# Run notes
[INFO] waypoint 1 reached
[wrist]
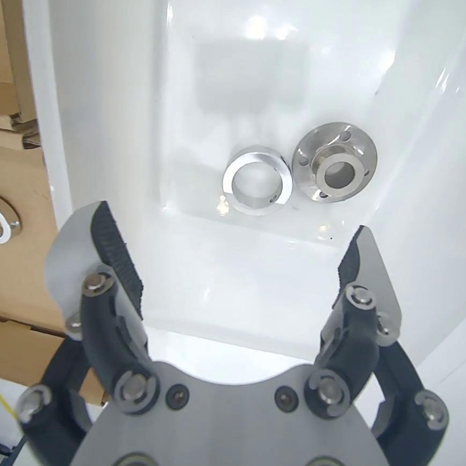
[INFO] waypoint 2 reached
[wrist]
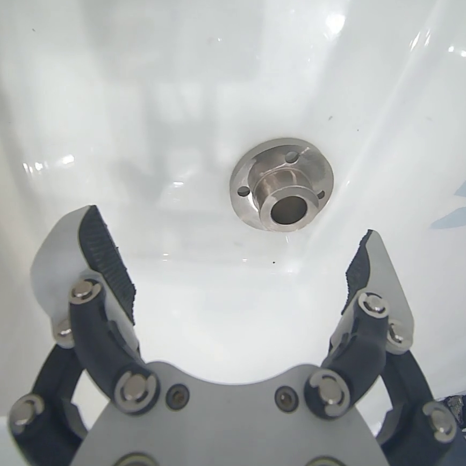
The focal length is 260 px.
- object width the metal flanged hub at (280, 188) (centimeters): 5.8
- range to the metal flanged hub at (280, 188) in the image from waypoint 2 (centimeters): 12.3
